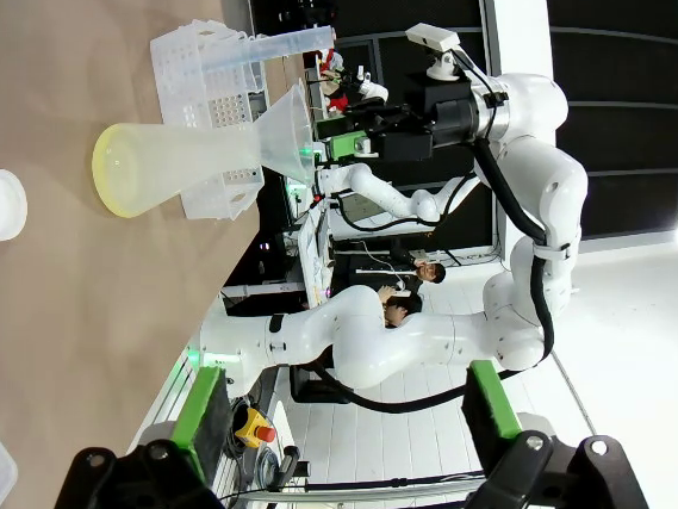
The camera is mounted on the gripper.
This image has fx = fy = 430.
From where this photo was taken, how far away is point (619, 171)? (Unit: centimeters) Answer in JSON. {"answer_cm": 410.3}
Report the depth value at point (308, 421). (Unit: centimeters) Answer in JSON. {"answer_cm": 295.2}
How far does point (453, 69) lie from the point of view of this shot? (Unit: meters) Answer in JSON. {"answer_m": 0.451}
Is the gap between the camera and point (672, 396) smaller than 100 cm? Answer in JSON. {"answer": false}
